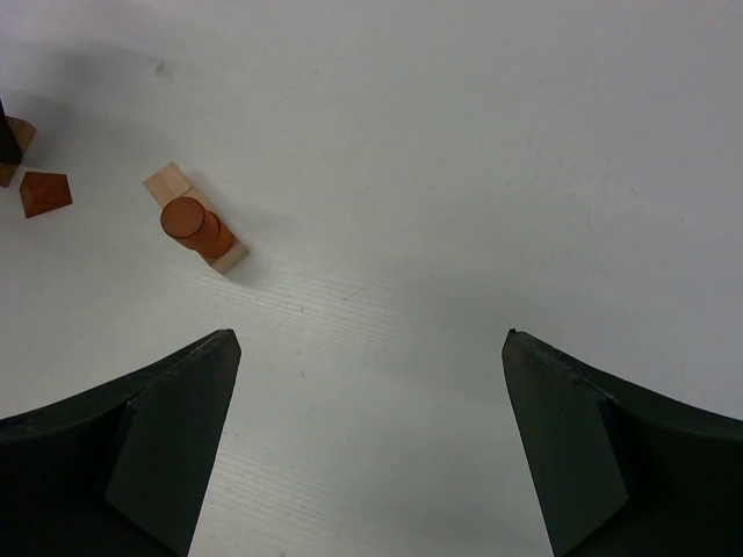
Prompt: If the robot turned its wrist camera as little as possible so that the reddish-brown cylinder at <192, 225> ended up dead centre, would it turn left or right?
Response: left

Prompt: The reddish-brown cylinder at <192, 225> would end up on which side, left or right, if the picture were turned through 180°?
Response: right

